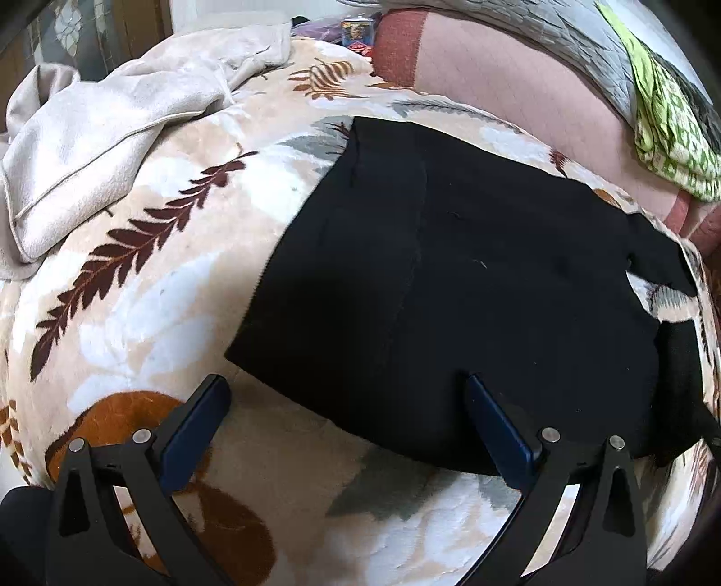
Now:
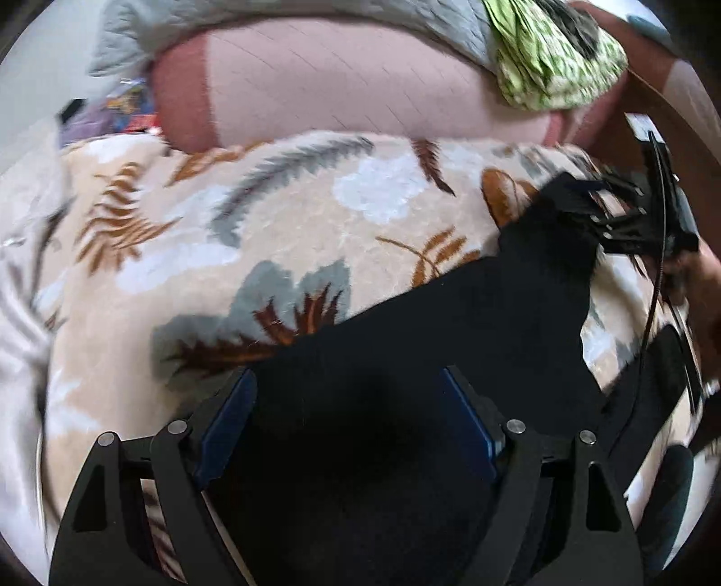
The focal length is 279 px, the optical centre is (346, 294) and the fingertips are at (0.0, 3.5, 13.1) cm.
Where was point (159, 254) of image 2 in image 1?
[347, 101]
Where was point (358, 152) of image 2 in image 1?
[508, 127]
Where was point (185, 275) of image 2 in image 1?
[364, 109]
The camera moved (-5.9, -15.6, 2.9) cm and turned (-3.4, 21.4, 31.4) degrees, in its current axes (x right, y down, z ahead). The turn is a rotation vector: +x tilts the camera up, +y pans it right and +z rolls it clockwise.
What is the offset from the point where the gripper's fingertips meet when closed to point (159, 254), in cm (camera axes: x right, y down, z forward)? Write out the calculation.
In image 1: (347, 101)
Lens distortion: too large to triangulate
Depth by eye ≈ 19.6 cm
Right of the camera ≈ -15.8 cm
Down from the camera ≈ -3.4 cm
From the fingertips = (right, down, depth) − fingertips = (-15.8, -3.4, 19.6) − (0.0, 3.5, 13.1) = (-15.8, -6.9, 6.5) cm
Between the fingers? no
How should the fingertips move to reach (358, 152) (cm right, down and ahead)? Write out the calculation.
In image 1: (508, 127)
Lens distortion: too large to triangulate
Depth by eye ≈ 29.8 cm
Right of the camera ≈ 1.4 cm
Down from the camera ≈ -16.8 cm
From the fingertips = (right, down, depth) − fingertips = (1.4, -16.8, 29.8) − (0.0, 3.5, 13.1) = (1.4, -20.3, 16.7) cm
Between the fingers? no
